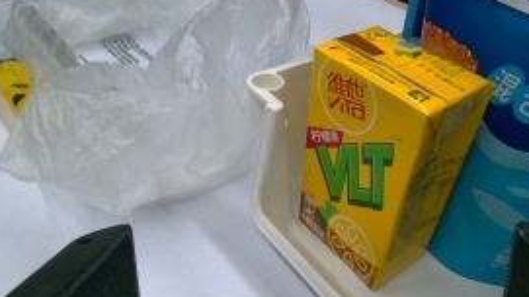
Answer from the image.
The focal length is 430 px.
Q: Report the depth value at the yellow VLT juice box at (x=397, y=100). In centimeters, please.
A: around 15.6 centimetres
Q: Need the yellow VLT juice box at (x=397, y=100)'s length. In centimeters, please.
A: around 10.8 centimetres
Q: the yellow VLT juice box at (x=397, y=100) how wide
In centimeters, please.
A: around 7.3 centimetres
